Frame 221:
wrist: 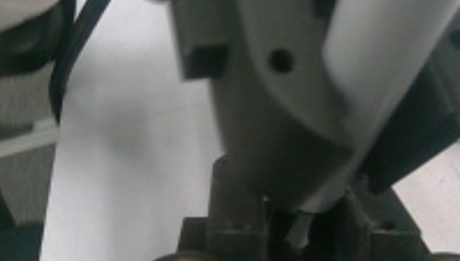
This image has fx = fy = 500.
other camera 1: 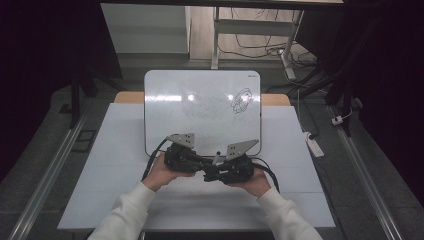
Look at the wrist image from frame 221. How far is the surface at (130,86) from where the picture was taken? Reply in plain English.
From where the picture was taken, the surface at (130,86) is about 33.0 centimetres away.
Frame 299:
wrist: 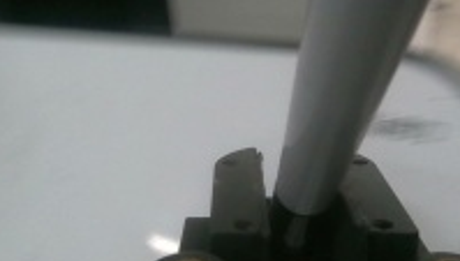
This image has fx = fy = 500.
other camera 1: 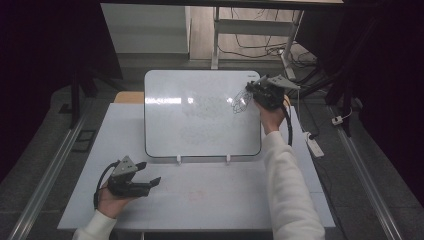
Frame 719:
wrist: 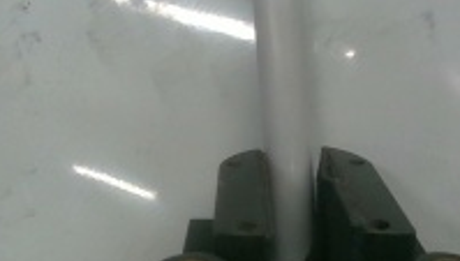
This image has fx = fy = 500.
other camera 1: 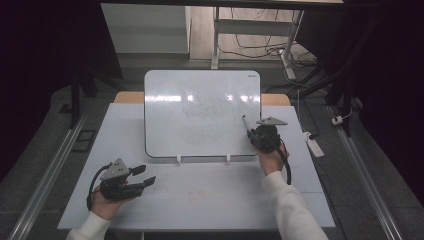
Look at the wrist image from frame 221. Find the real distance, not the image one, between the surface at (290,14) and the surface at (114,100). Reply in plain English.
The straight-line distance between the surface at (290,14) and the surface at (114,100) is 25.9 centimetres.
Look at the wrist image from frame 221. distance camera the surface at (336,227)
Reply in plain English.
The surface at (336,227) appears at a camera distance of 8.6 centimetres.
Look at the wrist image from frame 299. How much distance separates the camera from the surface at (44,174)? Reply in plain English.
As far as I can tell, the surface at (44,174) is 16.4 centimetres from the camera.
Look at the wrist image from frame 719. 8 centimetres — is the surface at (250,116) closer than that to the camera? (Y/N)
N.
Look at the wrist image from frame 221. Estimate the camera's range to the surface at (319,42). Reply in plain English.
The surface at (319,42) lies at roughly 7.8 centimetres from the camera.
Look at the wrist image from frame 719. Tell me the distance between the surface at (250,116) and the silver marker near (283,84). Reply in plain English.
The distance from the surface at (250,116) to the silver marker near (283,84) is 2.0 centimetres.
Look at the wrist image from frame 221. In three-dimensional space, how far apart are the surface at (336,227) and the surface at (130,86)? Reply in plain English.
distance from the surface at (336,227) to the surface at (130,86) is roughly 26.1 centimetres
